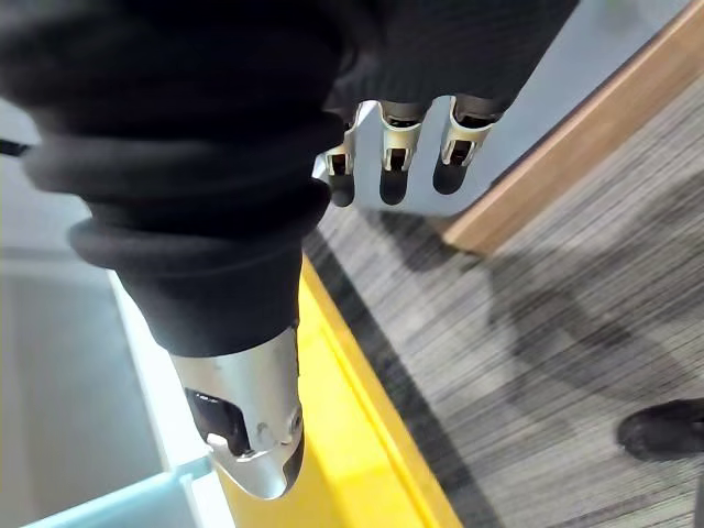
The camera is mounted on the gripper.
### Distance of pixel [668, 411] from the lens?
Approx. 44.9 cm.

### Distance of pixel [245, 99] from the lens?
Approx. 4.7 cm.

### Distance of pixel [571, 475] from the lens?
Approx. 51.2 cm.

### Distance of pixel [191, 138] from the lens?
Approx. 4.7 cm.

### Distance of pixel [628, 88] from the lens?
Approx. 36.2 cm.

### Distance of pixel [546, 448] from the lens?
Approx. 53.4 cm.

### Looking at this photo, what's the depth of pixel [410, 75]?
Approx. 6.3 cm.

### What's the straight distance from pixel [668, 411] over to pixel [410, 75]?
Approx. 62.0 cm.

